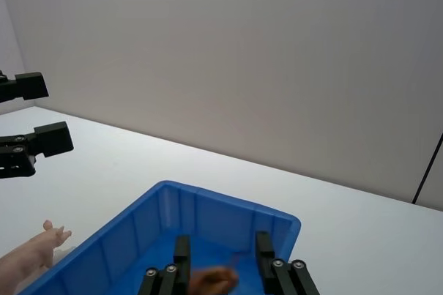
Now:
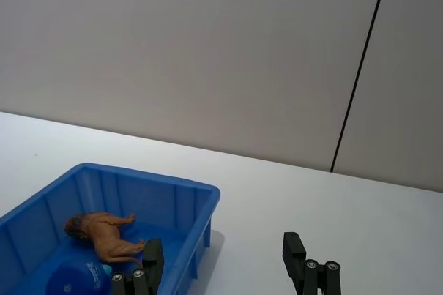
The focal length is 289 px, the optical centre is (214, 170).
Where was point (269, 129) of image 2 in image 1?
[345, 152]
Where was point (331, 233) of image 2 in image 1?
[418, 276]
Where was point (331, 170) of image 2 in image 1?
[413, 202]
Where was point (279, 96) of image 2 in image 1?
[360, 120]
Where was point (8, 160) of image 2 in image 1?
[91, 167]
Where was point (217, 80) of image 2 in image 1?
[293, 100]
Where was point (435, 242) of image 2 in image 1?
out of view
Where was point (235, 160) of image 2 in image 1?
[306, 183]
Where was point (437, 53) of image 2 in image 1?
out of view
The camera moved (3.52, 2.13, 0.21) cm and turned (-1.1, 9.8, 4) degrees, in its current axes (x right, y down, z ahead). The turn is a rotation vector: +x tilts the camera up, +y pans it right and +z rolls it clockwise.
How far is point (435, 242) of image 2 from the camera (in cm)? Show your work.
Match in image 1: out of view, so can't triangulate
Depth ≈ 36.2 cm
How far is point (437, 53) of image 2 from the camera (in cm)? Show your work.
Match in image 1: out of view, so can't triangulate
Depth ≈ 38.8 cm
